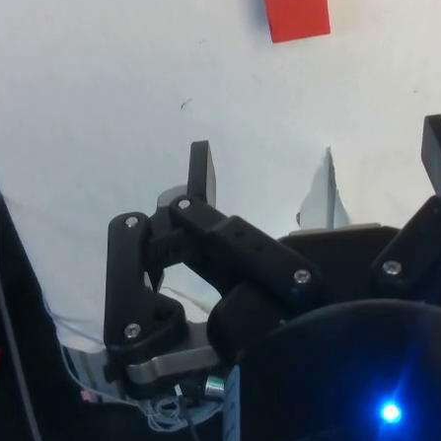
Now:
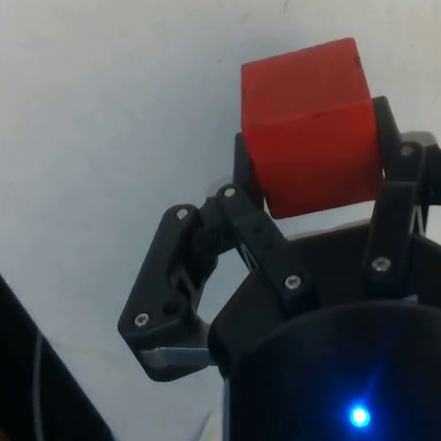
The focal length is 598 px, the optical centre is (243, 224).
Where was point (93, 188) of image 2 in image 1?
[76, 66]
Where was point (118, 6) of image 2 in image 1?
out of view
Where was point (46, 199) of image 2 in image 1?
[34, 72]
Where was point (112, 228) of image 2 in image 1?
[86, 104]
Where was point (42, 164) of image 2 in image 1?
[37, 40]
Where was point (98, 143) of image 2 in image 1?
[88, 27]
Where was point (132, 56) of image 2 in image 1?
out of view
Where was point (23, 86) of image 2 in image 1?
out of view
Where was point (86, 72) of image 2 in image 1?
out of view
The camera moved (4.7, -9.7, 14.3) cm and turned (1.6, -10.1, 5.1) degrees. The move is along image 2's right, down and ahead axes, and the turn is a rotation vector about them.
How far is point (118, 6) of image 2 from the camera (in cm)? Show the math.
Match in image 1: out of view, so can't triangulate
Depth ≈ 36.4 cm
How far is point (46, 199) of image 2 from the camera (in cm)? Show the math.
Match in image 1: (34, 72)
Lens distortion: small
Corrected for the turn = (34, 72) rotated by (-1.6, 10.1, -5.1) degrees = (136, 110)
Shift in x = 136 − 46 = 90 px
Pixels from centre = 136 − 243 = -107 px
Depth = (focal length × move right − pixels from centre × move ahead) ÷ shift = (598 × 4.7 − (-107) × 14.3) ÷ 90 = (2810.6 − (-1530.1)) ÷ 90 = 4340.7 ÷ 90 = 48.2 cm
